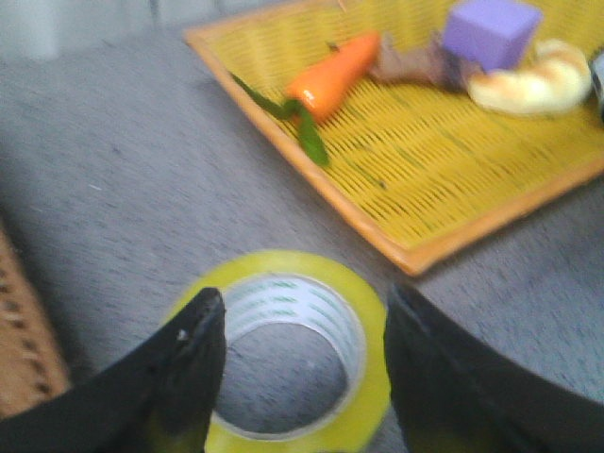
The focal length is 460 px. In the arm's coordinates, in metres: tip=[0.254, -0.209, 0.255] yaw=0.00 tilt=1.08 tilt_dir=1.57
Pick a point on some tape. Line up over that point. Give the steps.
Tape: pixel (292, 355)
Going straight down, the gripper lands at: (290, 450)
Gap right in the picture ≈ 0.000 m
Gap up in the picture ≈ 0.060 m
Picture right, in the arm's axes = (cos(yaw), sin(yaw)) = (cos(0.00), sin(0.00)) = (1.000, 0.000)
Picture up, in the arm's axes = (-sin(yaw), cos(yaw)) = (0.000, 1.000)
Move = gap right × picture right + gap up × picture up = 0.000 × (1.000, 0.000) + 0.060 × (0.000, 1.000) = (0.000, 0.060) m
Target = tip + move = (0.254, -0.209) + (0.000, 0.060) = (0.254, -0.149) m
Distance to move = √(0.000² + 0.060²) = 0.060 m
Lined up already (within 0.02 m)? 0.060 ≥ 0.02, so no
